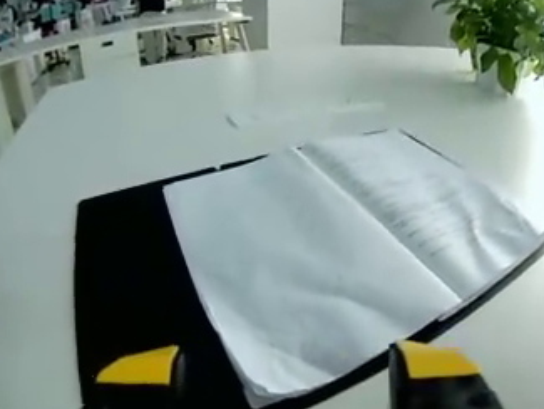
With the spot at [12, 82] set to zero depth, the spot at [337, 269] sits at -1.99 m.
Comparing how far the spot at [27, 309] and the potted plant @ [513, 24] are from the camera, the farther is the potted plant @ [513, 24].
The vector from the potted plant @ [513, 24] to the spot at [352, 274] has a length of 0.78 m.
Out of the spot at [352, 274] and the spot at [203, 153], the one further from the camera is the spot at [203, 153].
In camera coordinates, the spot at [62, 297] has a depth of 0.28 m.
